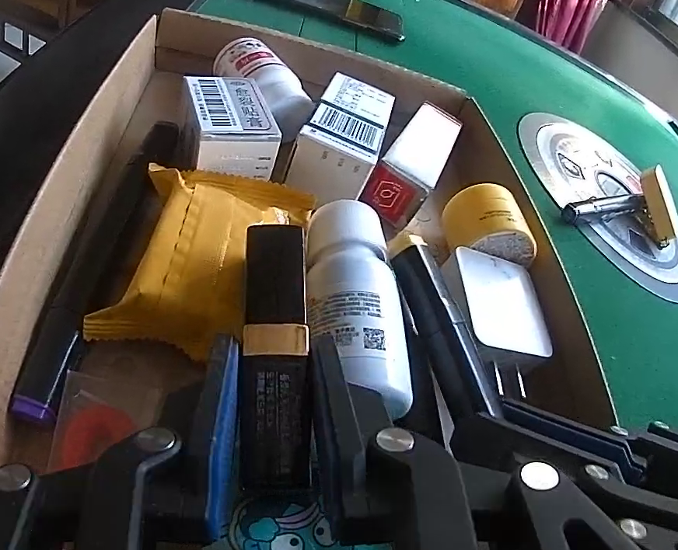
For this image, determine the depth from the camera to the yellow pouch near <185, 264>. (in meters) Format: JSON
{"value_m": 0.132}

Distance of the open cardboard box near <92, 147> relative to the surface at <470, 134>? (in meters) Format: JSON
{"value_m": 0.208}

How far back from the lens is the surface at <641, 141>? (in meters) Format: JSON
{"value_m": 0.526}

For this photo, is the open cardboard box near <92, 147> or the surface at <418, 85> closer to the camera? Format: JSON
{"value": "open cardboard box near <92, 147>"}

